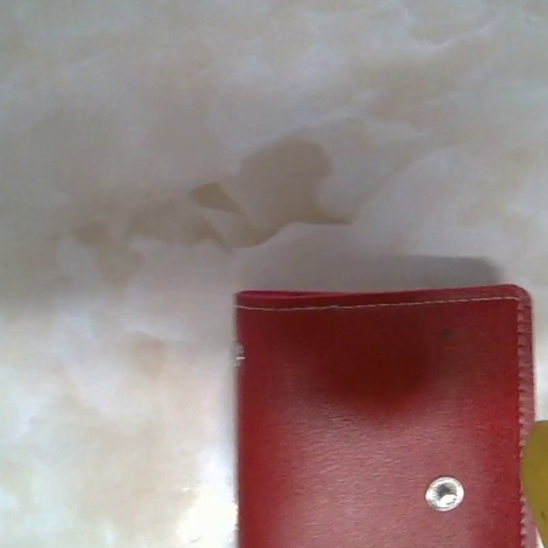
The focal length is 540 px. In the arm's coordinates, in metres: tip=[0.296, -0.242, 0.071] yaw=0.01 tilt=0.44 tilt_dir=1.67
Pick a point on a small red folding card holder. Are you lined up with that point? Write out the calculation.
Small red folding card holder: pixel (375, 397)
Spot straight below the gripper: (264, 378)
Error right in the image ≈ 0.028 m
Error up in the image ≈ -0.004 m
Image right, in the arm's axes = (cos(yaw), sin(yaw)) = (cos(0.01), sin(0.01)) = (1.000, 0.010)
Image up, in the arm's axes = (-sin(yaw), cos(yaw)) = (-0.010, 1.000)
Move = error right × image right + error up × image up = 0.028 × (1.000, 0.010) + (-0.004) × (-0.010, 1.000) = (0.028, -0.004) m
Target = tip + move = (0.296, -0.242) + (0.028, -0.004) = (0.324, -0.246) m
Distance to move = √(0.028² + (-0.004)²) = 0.028 m
Lined up (within 0.02 m)? 0.028 ≥ 0.02, so no
